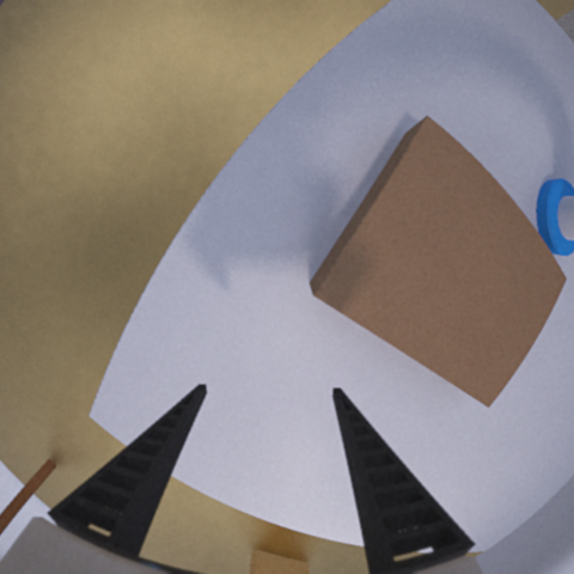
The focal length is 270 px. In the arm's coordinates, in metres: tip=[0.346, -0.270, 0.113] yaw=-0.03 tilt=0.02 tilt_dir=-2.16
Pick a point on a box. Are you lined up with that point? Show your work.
Box: at (444, 266)
Going straight down, the gripper lands at: (278, 327)
Offset right in the picture ≈ 0.121 m
Offset up in the picture ≈ 0.062 m
Picture right, in the arm's axes = (cos(yaw), sin(yaw)) = (cos(-0.03), sin(-0.03)) = (1.000, -0.030)
Picture up, in the arm's axes = (-sin(yaw), cos(yaw)) = (0.030, 1.000)
Move = offset right · picture right + offset up · picture up = 0.121 · (1.000, -0.030) + 0.062 · (0.030, 1.000) = (0.123, 0.058) m
Goal = tip + move = (0.346, -0.270) + (0.123, 0.058) = (0.469, -0.212) m
Distance to move = √(0.123² + 0.058²) = 0.136 m
Lined up (within 0.02 m)? 0.136 ≥ 0.02, so no
